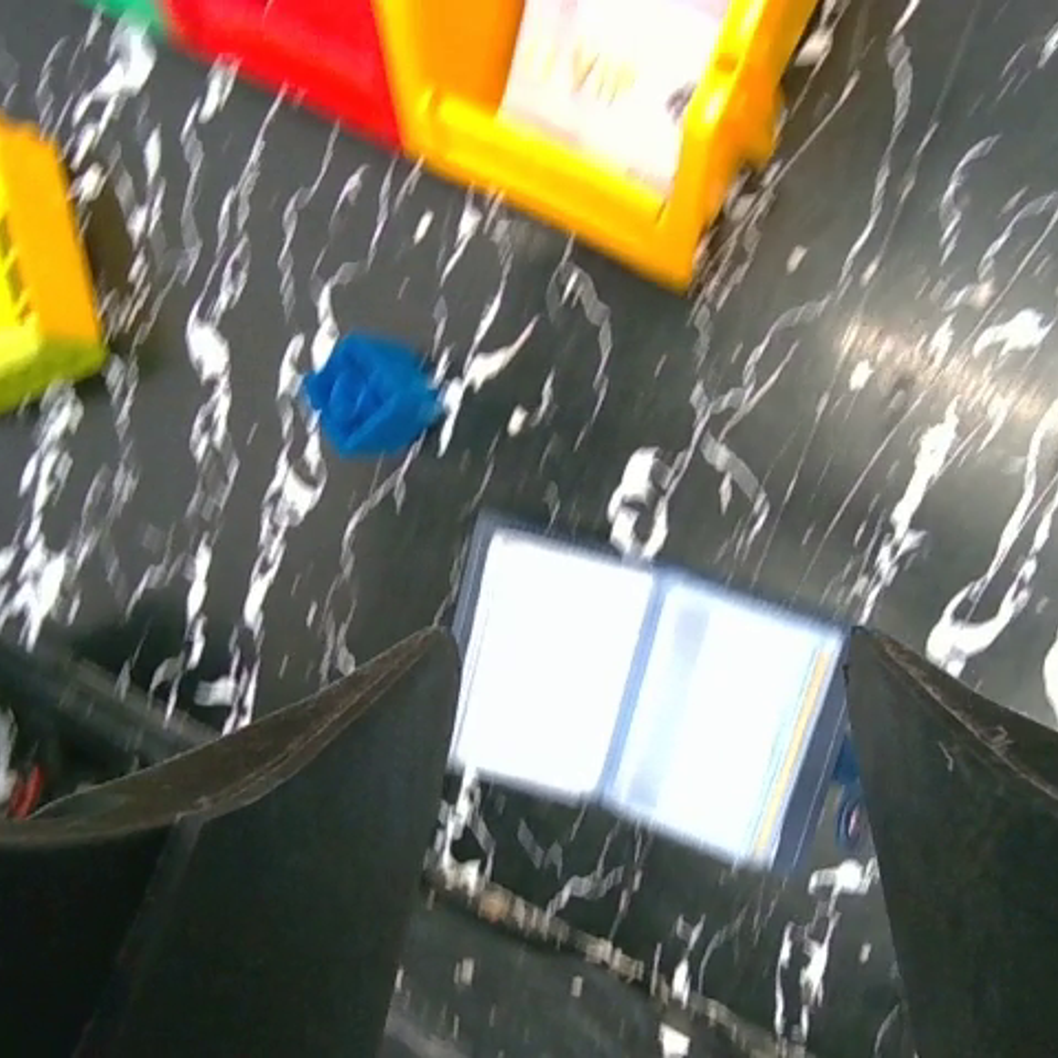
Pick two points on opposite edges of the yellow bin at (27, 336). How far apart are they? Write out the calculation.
Real size ~ 12.5 cm
Edges: (28, 126), (28, 400)
Size in the image = 400 - 126 = 274 px
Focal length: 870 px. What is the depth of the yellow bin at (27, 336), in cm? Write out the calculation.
Depth = focal length * real size / size in the image = 870 * 12.5 / 274 = 39.7 cm
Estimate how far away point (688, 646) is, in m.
0.328
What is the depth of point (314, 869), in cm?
9.0
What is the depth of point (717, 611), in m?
0.324
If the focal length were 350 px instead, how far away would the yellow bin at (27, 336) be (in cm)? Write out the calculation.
Depth = focal length * real size / size in the image = 350 * 12.5 / 274 = 16.0 cm
